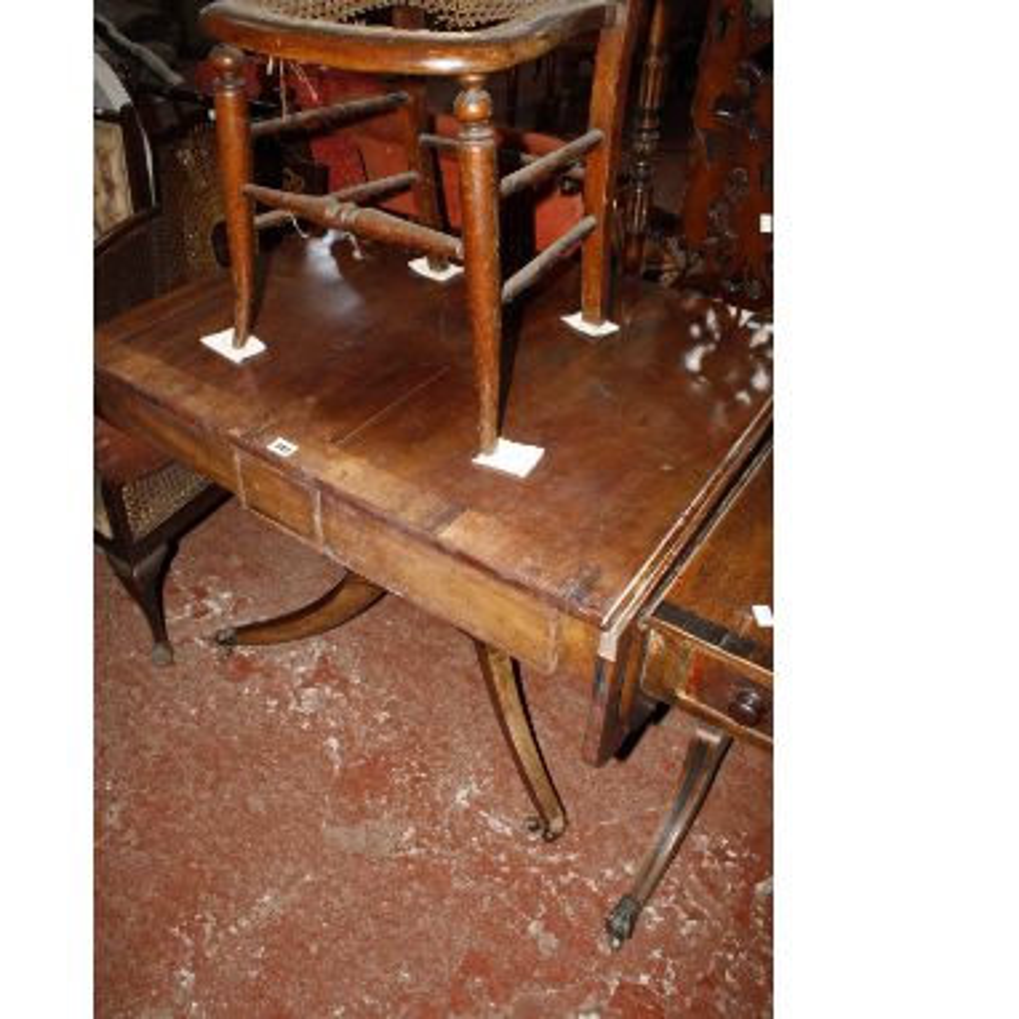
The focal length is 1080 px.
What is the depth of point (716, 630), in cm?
104.7
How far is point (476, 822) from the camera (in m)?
1.583
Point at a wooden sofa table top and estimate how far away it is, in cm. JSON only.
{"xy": [422, 433], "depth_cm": 124.8}
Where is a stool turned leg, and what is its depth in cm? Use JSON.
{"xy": [481, 246], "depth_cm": 112.7}
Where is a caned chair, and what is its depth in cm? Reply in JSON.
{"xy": [121, 284], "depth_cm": 171.8}
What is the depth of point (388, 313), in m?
1.475
